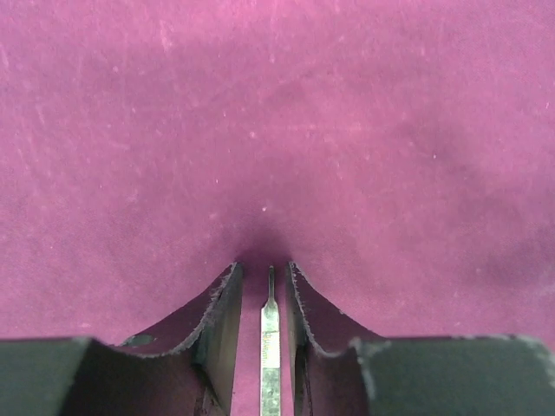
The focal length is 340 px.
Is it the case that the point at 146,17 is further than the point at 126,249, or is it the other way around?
the point at 126,249

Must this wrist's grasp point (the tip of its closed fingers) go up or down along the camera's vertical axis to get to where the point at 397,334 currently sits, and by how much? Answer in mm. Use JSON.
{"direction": "down", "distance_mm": 36}

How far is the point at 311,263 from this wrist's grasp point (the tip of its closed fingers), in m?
0.021

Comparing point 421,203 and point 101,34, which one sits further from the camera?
point 421,203

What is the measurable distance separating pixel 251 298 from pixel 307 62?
10.1 cm

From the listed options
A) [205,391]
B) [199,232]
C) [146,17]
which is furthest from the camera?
[199,232]

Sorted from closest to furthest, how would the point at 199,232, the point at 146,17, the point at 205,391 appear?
the point at 205,391, the point at 146,17, the point at 199,232

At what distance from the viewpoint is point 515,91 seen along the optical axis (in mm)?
129

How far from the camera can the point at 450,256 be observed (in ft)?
0.497

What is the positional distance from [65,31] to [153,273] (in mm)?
96

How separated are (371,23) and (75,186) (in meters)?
0.128

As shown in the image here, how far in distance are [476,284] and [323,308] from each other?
0.335 ft

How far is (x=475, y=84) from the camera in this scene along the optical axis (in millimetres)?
128

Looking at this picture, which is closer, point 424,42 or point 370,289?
point 424,42

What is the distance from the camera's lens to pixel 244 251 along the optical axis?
0.146 meters

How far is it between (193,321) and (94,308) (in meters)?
0.092

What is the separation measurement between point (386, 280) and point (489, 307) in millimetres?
55

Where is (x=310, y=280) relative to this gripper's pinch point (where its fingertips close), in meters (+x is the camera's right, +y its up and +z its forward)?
(0.020, -0.007, 0.004)

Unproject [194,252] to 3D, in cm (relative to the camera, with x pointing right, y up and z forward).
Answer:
(-3.8, -1.8, 14.5)

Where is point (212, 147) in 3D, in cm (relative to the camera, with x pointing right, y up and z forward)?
(-2.8, 2.4, 13.1)

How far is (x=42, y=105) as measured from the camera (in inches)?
4.82

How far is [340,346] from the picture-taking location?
66 millimetres

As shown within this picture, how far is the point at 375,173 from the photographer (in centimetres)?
13.7

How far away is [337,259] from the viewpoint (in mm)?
149

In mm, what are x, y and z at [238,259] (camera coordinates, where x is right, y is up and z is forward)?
(-20, -21, 147)

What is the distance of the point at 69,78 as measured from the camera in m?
0.120

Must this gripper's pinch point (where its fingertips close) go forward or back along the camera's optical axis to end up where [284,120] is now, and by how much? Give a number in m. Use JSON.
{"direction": "back", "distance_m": 0.019}
